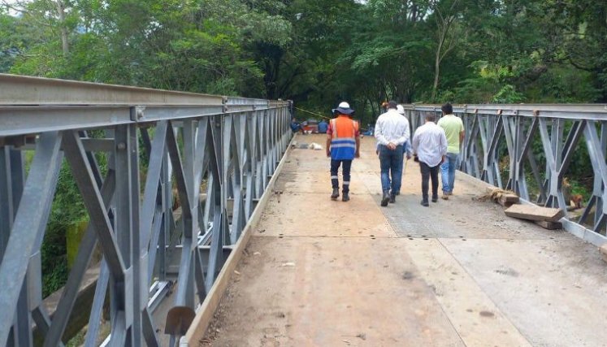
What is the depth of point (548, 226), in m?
6.457
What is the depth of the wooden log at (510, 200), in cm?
774.4
